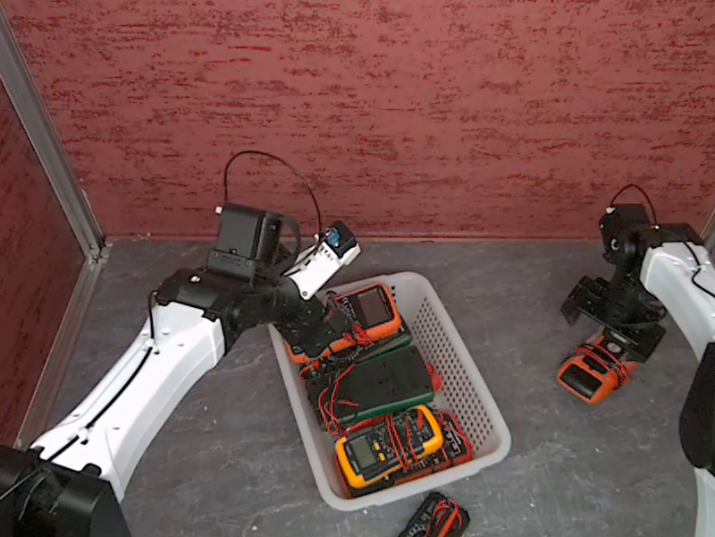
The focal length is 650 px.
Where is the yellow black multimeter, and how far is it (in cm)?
(373, 449), 87.9 cm
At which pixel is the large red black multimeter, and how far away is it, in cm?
(433, 439), 87.7 cm
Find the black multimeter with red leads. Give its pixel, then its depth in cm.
(435, 523), 85.8 cm
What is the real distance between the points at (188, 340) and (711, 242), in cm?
107.0
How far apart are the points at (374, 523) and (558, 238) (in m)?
0.685
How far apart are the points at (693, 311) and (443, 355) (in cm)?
40.4
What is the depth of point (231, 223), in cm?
65.2
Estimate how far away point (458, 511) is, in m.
0.873
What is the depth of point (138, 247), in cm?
123.2
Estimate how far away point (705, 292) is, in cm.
64.5
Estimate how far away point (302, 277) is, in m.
0.755
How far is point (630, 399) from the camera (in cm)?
102.8
